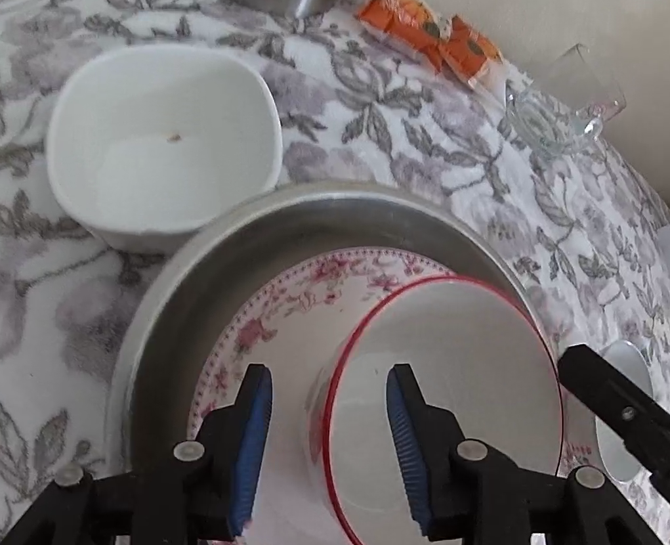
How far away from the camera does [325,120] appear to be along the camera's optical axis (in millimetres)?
280

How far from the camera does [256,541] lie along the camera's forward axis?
0.446 ft

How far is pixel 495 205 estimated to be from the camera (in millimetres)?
324

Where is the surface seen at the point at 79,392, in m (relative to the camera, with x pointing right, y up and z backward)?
(-0.127, -0.060, -0.165)

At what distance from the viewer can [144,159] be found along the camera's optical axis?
218 millimetres

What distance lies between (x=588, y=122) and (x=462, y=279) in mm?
273

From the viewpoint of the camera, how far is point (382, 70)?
0.304 m

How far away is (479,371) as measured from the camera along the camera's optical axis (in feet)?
0.557

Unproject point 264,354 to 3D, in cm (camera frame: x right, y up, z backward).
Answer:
(-3.0, -3.5, -16.8)

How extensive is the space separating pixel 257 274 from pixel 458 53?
12.22 inches

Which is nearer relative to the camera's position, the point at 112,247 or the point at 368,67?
the point at 112,247

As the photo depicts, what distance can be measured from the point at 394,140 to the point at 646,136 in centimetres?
53.3

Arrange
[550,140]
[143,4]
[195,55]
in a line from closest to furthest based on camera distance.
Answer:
[195,55], [143,4], [550,140]

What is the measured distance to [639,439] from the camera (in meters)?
0.100

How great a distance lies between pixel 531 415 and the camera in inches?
6.21

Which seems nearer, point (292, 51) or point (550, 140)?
point (292, 51)

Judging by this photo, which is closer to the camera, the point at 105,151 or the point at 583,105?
the point at 105,151

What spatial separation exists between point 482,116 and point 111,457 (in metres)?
0.394

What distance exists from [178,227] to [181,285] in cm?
2.6

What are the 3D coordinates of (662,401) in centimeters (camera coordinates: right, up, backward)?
(40.6, -15.8, -35.6)

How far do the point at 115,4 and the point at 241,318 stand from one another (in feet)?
0.982

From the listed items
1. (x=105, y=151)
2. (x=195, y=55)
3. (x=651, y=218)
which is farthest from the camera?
(x=651, y=218)

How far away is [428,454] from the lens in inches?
3.18
